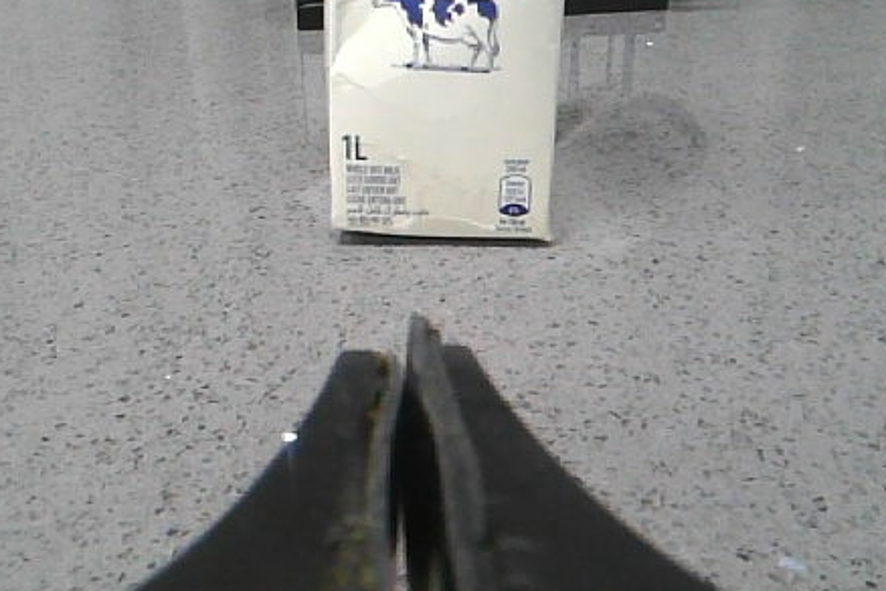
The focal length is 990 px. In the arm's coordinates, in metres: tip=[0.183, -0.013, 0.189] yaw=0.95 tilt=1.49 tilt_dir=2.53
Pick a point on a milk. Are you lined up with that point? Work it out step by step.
Milk: pixel (446, 5)
Where the gripper would land if lowered vertically: below the image
Offset right in the image ≈ 0.016 m
Offset up in the image ≈ 0.201 m
Image right, in the arm's axes = (cos(yaw), sin(yaw)) = (cos(0.95), sin(0.95)) = (0.582, 0.813)
Image up, in the arm's axes = (-sin(yaw), cos(yaw)) = (-0.813, 0.582)
Move = offset right · image right + offset up · image up = 0.016 · (0.582, 0.813) + 0.201 · (-0.813, 0.582) = (-0.154, 0.130) m
New position = tip + move = (0.183, -0.013) + (-0.154, 0.130) = (0.029, 0.117) m
Distance to move = √((-0.154)² + 0.130²) = 0.202 m
Lined up (within 0.02 m)? 0.202 ≥ 0.02, so no
